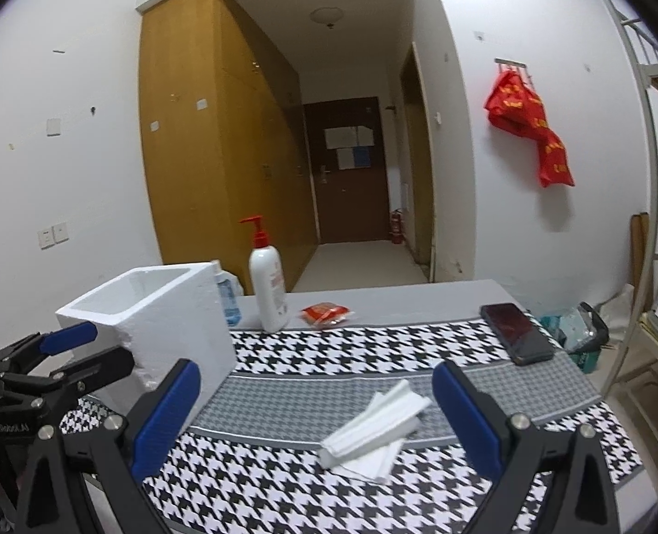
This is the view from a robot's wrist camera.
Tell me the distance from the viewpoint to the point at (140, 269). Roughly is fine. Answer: roughly 38 cm
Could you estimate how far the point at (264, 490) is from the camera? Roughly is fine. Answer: roughly 19 cm
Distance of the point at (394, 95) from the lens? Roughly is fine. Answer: roughly 293 cm
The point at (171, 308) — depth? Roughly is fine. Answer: roughly 27 cm
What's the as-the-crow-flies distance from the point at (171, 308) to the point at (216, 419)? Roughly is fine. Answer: roughly 15 cm
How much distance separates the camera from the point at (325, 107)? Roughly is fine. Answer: roughly 346 cm
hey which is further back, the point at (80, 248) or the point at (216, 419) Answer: the point at (80, 248)
